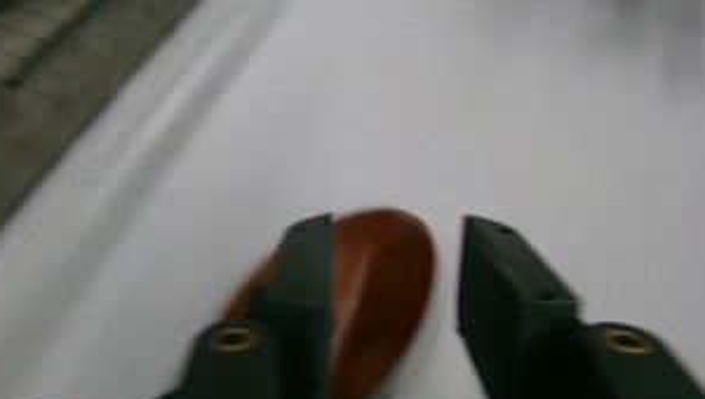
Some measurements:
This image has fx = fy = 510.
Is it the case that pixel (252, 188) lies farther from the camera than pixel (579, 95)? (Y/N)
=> N
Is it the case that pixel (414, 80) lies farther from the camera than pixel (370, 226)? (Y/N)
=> Y
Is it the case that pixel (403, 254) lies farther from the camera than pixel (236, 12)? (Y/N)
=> N
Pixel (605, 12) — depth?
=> 22.4 cm
